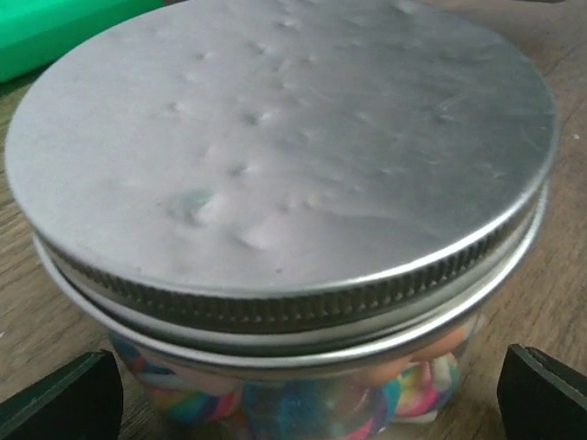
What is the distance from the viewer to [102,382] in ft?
0.29

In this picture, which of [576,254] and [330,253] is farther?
[576,254]

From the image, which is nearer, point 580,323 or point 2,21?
point 580,323

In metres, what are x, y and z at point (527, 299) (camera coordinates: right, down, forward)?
(0.057, 0.019, 0.111)

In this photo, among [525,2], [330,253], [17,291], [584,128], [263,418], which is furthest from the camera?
[525,2]

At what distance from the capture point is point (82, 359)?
88mm

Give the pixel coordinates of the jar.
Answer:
[280, 147]

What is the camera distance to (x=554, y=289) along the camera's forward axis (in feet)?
0.37

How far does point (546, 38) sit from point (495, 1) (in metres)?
0.05

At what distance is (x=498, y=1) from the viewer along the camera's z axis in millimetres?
241

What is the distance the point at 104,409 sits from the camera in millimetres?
89

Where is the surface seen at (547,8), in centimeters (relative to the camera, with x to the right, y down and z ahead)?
(13.2, -11.0, 23.3)

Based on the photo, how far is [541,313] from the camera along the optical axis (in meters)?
0.11

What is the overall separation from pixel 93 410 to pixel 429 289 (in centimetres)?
6.6

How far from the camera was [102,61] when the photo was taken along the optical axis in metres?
0.07

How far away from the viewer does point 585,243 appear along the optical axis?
0.12m

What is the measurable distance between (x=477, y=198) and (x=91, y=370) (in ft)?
0.24
